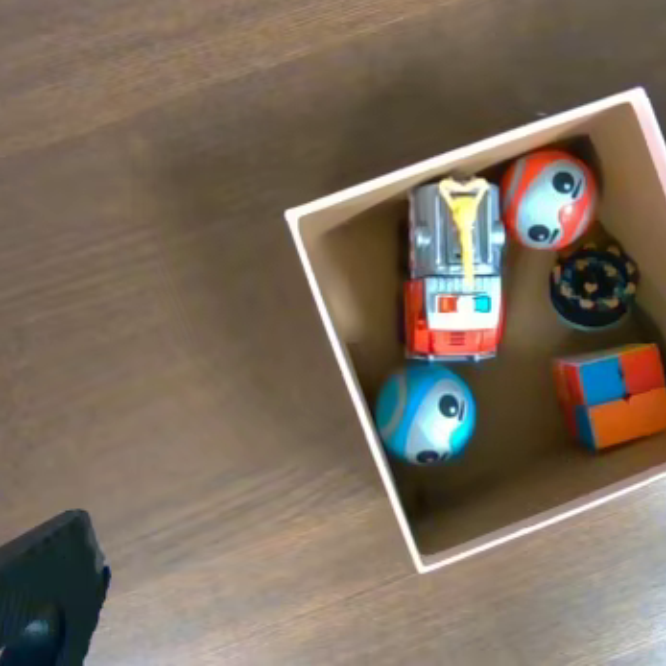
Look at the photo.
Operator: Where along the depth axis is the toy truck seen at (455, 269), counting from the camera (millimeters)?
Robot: about 333 mm
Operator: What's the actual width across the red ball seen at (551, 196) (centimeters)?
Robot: about 5.1 cm
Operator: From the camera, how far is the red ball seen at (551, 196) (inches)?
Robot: about 13.7 in
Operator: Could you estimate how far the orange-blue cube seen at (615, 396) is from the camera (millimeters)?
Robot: about 361 mm
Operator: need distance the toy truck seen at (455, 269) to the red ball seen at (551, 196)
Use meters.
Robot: about 0.071 m
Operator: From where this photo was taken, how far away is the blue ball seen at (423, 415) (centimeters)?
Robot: about 34.2 cm
